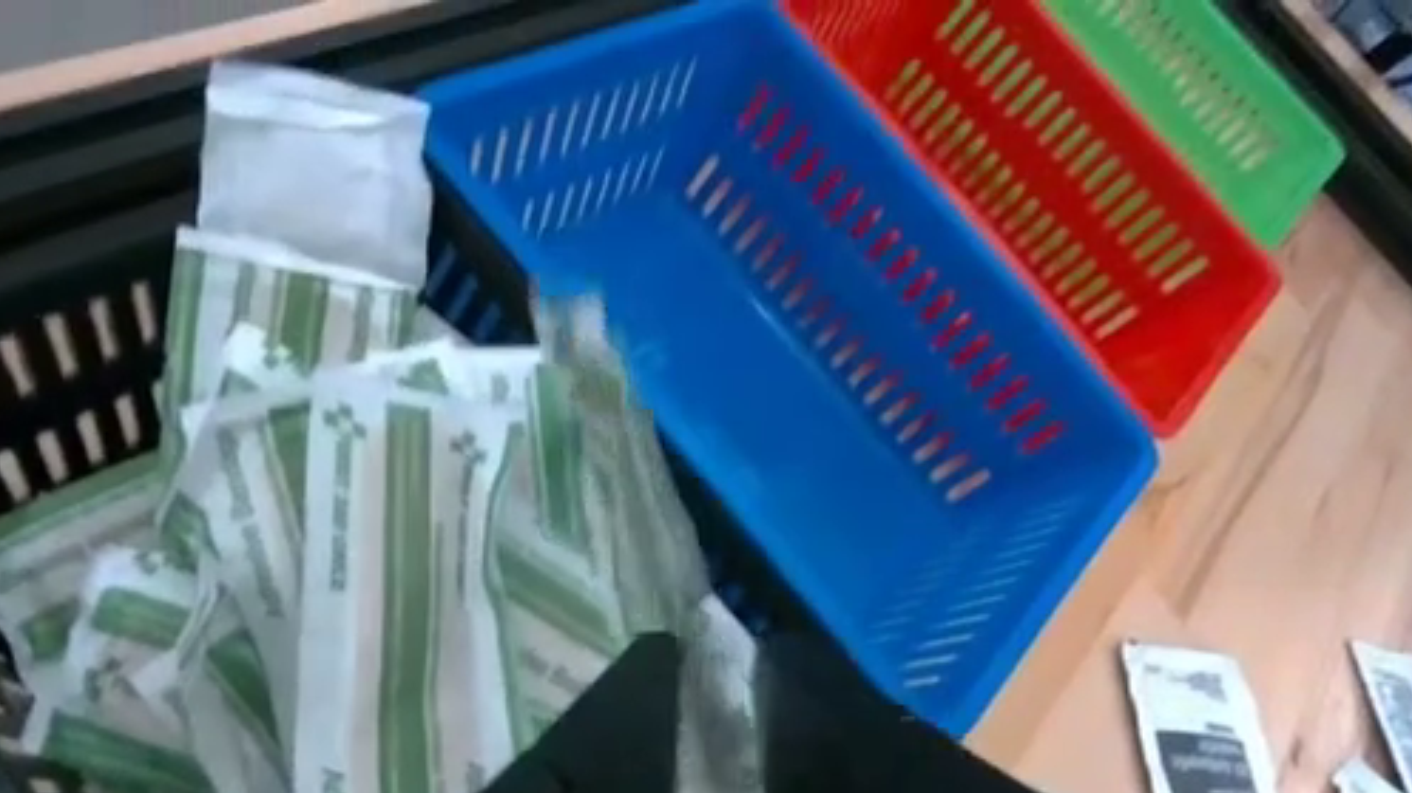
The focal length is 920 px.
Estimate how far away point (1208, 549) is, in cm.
30.7
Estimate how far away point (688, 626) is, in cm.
14.9
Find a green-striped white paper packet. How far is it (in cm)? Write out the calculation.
Position in the image: (399, 700)
Opposite edges: (302, 615), (495, 615)
Size in the image = 495 - 302 = 193 px
Real size ≈ 2.8 cm
Depth = focal length · real size / size in the image = 920 · 2.8 / 193 = 13.3 cm
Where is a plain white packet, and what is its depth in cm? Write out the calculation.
Position in the image: (311, 140)
Opposite edges: (202, 159), (431, 186)
Size in the image = √((431 - 202)² + (186 - 159)²) = 231 px
Real size ≈ 3.7 cm
Depth = focal length · real size / size in the image = 920 · 3.7 / 231 = 14.7 cm
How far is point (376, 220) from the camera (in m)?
0.159
